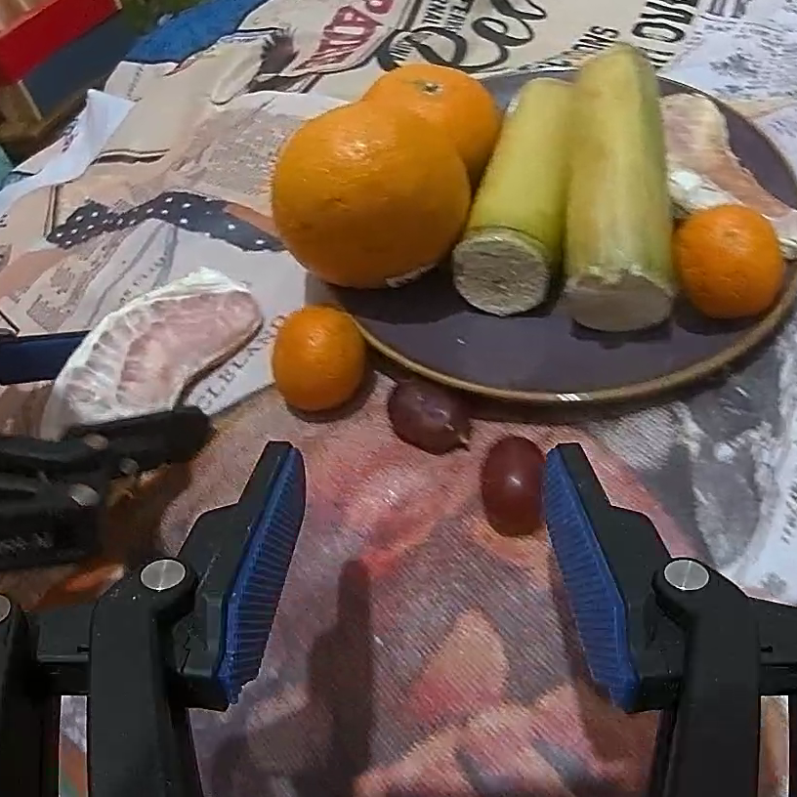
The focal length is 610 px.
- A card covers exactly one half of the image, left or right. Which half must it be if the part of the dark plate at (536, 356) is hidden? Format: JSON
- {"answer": "right"}
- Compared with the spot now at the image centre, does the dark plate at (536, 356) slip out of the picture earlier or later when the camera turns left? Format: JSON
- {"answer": "earlier"}
